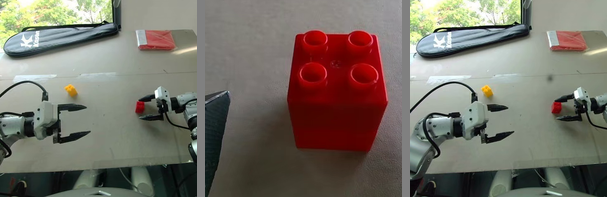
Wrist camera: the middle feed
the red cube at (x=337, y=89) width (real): 3.1 cm
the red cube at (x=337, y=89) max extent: 4.6 cm
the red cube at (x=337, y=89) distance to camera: 8.1 cm
